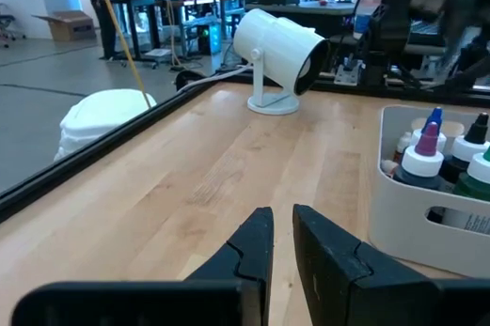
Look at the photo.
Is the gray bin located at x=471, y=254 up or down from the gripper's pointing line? down
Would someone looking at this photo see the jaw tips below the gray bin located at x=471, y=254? no
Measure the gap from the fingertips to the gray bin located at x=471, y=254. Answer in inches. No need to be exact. about 9 in
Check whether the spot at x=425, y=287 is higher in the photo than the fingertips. no
